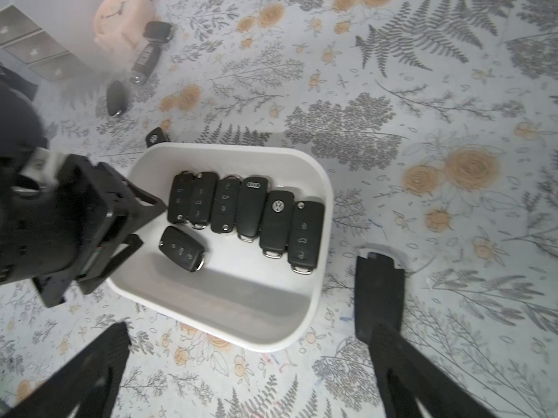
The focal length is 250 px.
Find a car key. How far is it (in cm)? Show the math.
Position in the image: (181, 249)
Edges: (173, 262), (191, 236)
Size in pixels = sqrt((191 - 173)^2 + (262 - 236)^2) = 32 px
Actual size: about 3.7 cm
Distance = focal length * actual size / size in pixels = 250 * 3.7 / 32 = 28.9 cm
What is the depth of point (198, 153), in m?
0.29
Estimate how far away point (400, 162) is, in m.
0.26
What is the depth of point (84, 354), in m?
0.07
